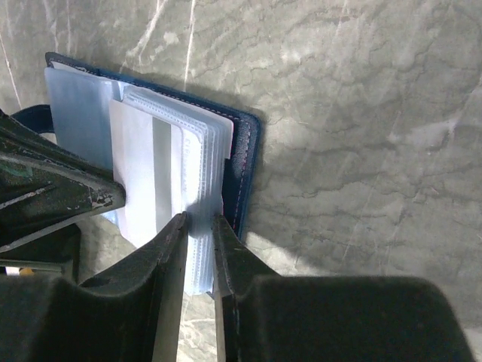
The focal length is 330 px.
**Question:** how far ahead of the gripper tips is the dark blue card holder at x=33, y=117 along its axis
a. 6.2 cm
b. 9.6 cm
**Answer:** b

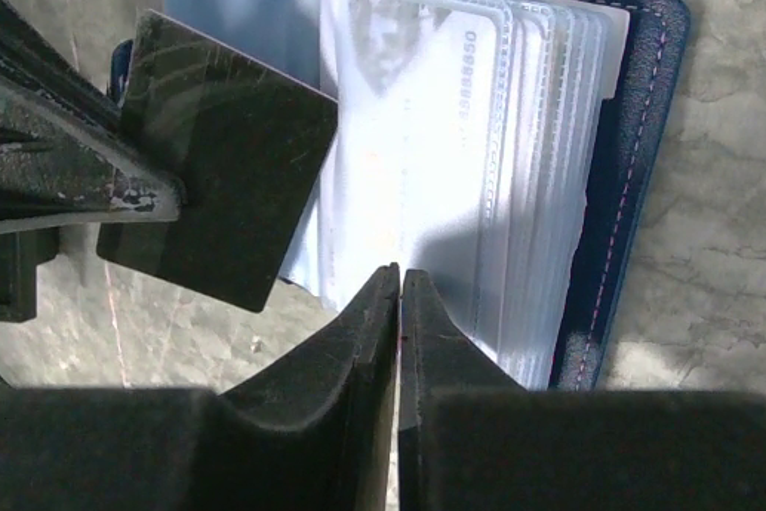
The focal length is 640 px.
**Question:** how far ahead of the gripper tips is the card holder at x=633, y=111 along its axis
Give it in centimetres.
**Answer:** 1.1 cm

